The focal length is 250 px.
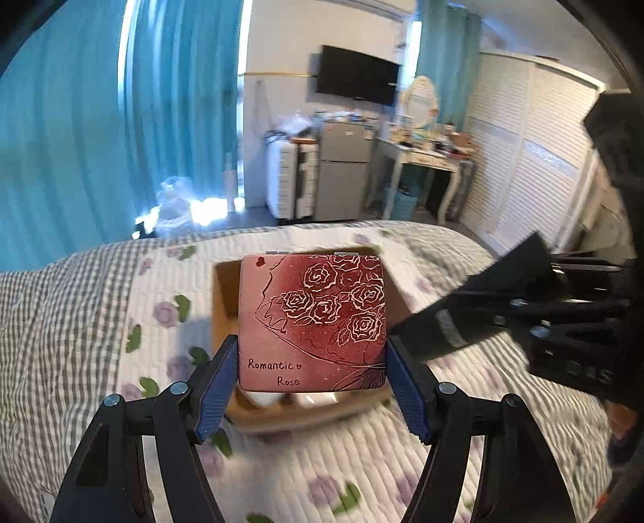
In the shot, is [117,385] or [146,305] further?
[146,305]

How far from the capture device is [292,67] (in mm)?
1376

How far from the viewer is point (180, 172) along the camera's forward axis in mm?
1705

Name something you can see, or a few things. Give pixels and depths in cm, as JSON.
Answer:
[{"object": "square red case", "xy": [312, 318], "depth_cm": 10.6}]

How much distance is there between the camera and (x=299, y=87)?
1.500 meters

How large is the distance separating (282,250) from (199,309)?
182 millimetres

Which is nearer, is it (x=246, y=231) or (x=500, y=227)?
(x=246, y=231)

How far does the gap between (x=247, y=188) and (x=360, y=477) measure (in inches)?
82.56

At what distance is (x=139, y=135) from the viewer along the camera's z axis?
1.353m

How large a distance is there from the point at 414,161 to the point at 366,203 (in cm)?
63.3

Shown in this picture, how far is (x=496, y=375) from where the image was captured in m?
0.291

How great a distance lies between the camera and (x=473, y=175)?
1.938 meters

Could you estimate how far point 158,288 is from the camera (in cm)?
34.4

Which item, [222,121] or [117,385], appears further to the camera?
[222,121]

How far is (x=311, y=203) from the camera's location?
5.838 ft

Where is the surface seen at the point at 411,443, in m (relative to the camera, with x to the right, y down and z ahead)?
(0.129, 0.219, 0.250)

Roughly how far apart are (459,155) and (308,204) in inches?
57.14

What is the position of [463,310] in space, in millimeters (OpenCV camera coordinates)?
(86, 20, 121)
